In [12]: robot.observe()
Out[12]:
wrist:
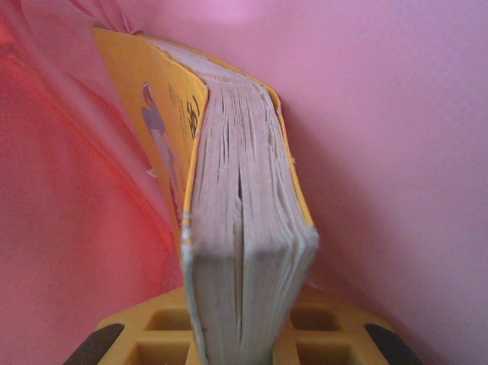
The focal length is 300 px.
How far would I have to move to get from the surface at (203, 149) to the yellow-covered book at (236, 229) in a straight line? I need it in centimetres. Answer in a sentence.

They're about 1.9 centimetres apart.

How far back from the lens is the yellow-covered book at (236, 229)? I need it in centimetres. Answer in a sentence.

Its depth is about 5.1 centimetres.

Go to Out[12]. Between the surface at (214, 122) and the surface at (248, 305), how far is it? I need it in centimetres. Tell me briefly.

roughly 4.0 centimetres

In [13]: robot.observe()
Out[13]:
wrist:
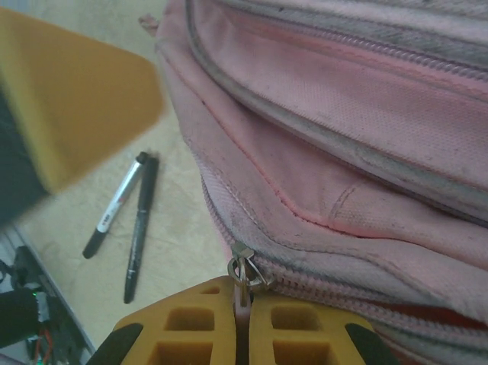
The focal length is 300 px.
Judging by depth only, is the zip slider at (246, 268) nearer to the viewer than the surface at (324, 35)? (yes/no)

yes

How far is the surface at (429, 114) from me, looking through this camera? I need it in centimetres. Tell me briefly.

Roughly 9.1 centimetres.

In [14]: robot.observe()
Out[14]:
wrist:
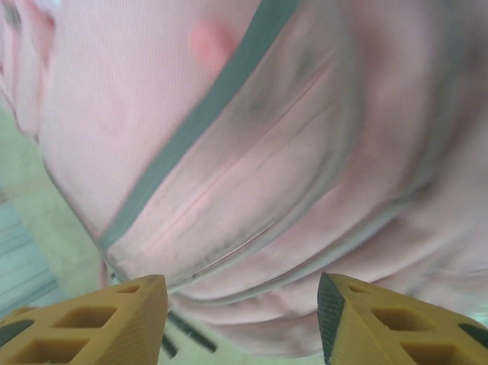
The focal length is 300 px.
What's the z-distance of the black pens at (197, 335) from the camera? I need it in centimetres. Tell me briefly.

Depth: 35.4 centimetres.

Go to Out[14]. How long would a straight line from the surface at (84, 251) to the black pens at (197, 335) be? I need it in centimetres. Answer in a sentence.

That's roughly 24.1 centimetres.

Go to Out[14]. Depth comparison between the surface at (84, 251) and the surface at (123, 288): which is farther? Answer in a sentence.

The surface at (84, 251) is the farther one.

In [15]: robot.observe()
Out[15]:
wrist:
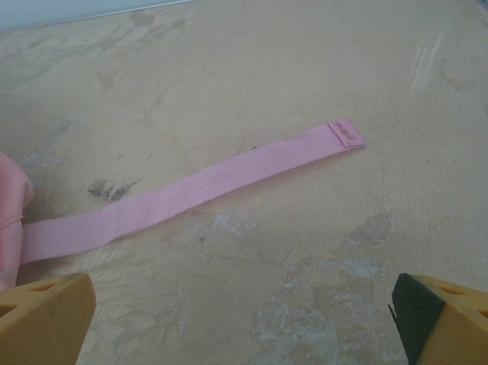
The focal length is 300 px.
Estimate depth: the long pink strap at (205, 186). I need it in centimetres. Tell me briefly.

18.8 centimetres, roughly.

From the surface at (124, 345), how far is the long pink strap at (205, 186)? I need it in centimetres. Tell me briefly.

Around 9.4 centimetres, point to point.

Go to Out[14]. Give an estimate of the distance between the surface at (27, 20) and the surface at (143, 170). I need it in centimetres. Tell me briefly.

About 12.5 centimetres apart.

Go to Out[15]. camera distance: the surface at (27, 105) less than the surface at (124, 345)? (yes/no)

no

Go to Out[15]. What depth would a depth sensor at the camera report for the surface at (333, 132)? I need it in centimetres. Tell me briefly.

20.0 centimetres, roughly.

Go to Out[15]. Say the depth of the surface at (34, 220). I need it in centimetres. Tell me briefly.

19.1 centimetres from the camera.

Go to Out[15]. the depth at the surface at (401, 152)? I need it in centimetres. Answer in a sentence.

It's 18.4 centimetres away.

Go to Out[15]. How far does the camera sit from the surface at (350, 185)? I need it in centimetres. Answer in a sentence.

It's roughly 17.5 centimetres from the lens.

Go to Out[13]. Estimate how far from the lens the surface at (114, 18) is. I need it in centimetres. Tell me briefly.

Approximately 30.3 centimetres.

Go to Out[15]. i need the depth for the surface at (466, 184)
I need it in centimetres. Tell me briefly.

Somewhere near 16.5 centimetres.

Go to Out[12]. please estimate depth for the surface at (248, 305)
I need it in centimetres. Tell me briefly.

Around 5.1 centimetres.

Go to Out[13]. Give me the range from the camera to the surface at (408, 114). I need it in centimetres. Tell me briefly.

Looks like 9.4 centimetres.

